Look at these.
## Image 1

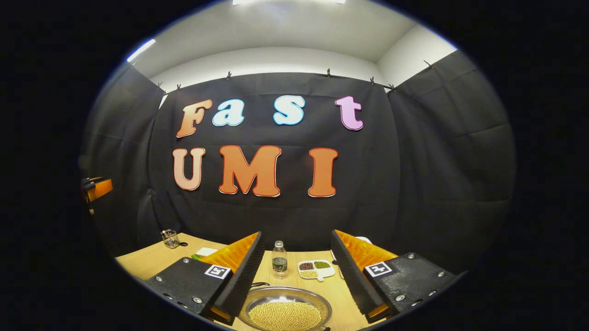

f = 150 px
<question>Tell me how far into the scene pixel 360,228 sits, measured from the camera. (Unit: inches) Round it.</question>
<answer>About 31 in from the camera.</answer>
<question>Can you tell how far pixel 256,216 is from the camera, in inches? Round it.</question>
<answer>Approximately 30 in.</answer>
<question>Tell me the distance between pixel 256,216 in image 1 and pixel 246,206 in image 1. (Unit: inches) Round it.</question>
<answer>About 3 in, straight-line.</answer>
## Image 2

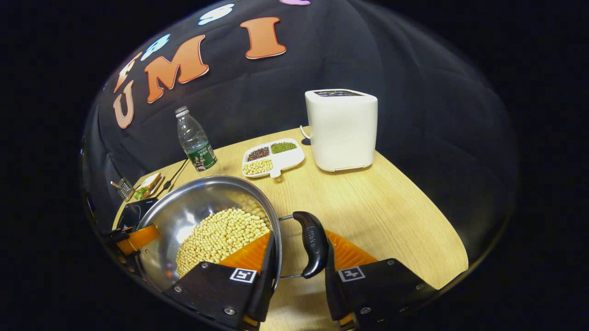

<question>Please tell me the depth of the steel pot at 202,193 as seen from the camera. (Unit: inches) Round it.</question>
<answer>It's roughly 9 in from the lens.</answer>
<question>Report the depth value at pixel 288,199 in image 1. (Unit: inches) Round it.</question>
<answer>Depth: 31 in.</answer>
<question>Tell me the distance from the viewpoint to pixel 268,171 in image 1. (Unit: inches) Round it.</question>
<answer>31 in.</answer>
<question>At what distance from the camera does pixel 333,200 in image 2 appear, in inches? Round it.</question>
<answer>Approximately 9 in.</answer>
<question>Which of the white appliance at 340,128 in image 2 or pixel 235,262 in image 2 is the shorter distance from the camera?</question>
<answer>The nearer one is pixel 235,262 in image 2.</answer>
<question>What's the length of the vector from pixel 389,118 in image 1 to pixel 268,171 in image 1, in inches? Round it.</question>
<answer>Just about 37 in.</answer>
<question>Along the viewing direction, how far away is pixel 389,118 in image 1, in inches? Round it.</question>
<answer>Somewhere near 34 in.</answer>
